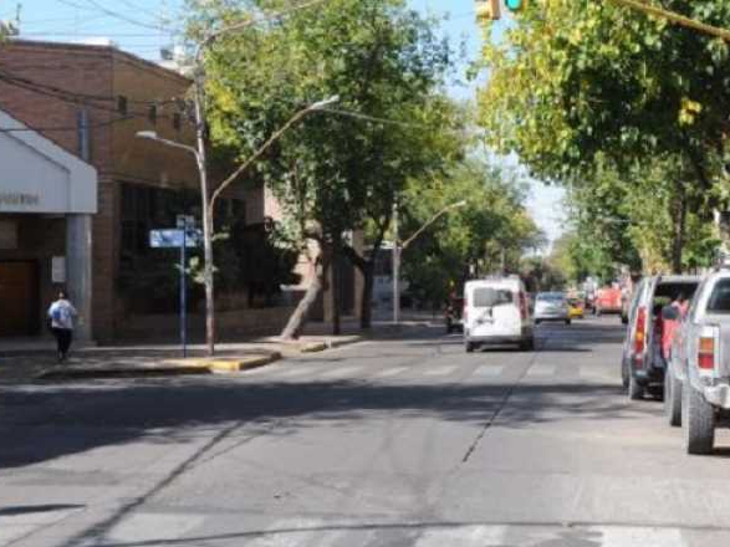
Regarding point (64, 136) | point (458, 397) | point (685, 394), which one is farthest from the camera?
point (64, 136)

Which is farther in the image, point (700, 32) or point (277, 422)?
point (700, 32)

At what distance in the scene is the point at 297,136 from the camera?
3580 centimetres

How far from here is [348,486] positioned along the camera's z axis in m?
9.89

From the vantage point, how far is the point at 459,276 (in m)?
75.9

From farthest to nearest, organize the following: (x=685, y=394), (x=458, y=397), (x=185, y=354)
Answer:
(x=185, y=354)
(x=458, y=397)
(x=685, y=394)

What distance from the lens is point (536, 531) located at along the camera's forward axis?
8104mm

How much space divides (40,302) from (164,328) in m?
5.17

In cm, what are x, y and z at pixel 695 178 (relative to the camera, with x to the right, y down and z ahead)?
(820, -236, 3126)

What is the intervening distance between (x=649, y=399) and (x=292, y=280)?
30.2 metres

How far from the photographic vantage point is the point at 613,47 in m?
19.4

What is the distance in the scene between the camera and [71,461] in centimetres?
1132

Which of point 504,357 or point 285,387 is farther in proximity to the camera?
point 504,357

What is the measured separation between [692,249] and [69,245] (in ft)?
84.5

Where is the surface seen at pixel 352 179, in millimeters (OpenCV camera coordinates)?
(-374, -2800, 37227)

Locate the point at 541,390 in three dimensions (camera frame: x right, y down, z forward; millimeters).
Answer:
(2760, 1839, 19635)

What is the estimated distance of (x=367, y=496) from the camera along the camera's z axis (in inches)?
371

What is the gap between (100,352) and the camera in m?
31.0

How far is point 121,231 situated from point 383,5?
1045cm

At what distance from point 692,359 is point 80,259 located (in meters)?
23.4

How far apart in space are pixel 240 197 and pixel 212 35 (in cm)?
2107

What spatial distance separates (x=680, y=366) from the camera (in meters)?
13.1
